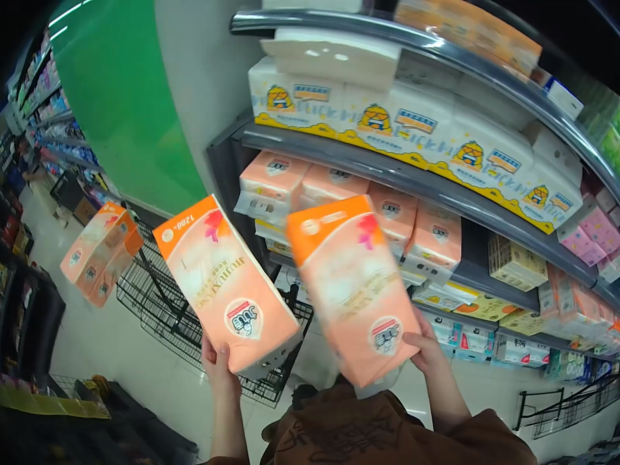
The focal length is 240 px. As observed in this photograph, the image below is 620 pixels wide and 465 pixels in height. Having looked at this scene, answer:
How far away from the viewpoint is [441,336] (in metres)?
1.274

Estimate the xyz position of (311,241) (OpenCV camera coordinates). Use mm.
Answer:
(3, 15, 389)

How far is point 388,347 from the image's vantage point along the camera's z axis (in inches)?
14.22

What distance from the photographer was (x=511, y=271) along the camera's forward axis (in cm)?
59.0

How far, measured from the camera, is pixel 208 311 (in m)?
0.367

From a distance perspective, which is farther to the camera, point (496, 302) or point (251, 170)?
point (496, 302)

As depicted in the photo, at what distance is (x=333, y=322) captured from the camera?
35.9 cm

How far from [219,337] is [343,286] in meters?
0.229

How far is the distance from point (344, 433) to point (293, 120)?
0.617m

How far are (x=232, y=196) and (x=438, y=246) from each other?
0.627 meters

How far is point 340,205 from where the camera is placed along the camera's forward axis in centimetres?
41.2

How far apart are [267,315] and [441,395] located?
0.371 meters

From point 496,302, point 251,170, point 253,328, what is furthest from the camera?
point 496,302

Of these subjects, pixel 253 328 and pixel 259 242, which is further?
pixel 259 242

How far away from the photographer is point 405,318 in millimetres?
381

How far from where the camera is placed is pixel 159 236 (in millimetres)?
405

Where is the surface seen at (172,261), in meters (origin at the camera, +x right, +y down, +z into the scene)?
(-0.258, 0.049, 0.388)

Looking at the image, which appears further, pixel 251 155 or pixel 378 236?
pixel 251 155

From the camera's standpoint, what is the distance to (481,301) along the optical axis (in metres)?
0.796

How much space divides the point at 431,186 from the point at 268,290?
16.14 inches

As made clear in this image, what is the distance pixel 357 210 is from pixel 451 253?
0.384 meters

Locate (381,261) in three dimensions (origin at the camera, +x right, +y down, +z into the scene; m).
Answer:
(0.123, 0.049, 0.395)

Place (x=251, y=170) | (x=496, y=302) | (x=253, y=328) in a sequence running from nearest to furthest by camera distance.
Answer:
1. (x=253, y=328)
2. (x=251, y=170)
3. (x=496, y=302)
